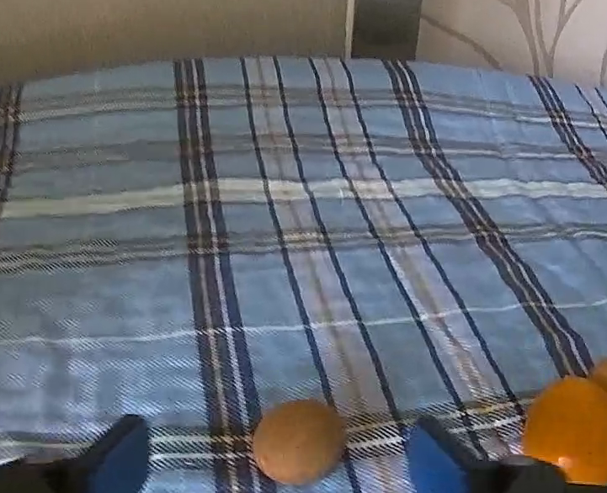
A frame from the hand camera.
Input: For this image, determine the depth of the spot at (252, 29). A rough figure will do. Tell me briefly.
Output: Its depth is about 18 inches.
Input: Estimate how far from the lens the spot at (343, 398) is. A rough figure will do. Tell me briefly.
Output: 8 inches or so.
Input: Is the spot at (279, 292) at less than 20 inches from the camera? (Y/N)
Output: Y.
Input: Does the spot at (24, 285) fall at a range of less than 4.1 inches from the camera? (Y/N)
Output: N.
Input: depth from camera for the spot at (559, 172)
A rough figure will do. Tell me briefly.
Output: I'd say 13 inches.
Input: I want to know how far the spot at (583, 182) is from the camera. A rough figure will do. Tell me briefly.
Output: That's 13 inches.
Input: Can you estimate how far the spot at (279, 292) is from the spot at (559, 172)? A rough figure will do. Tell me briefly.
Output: It's about 8 inches.
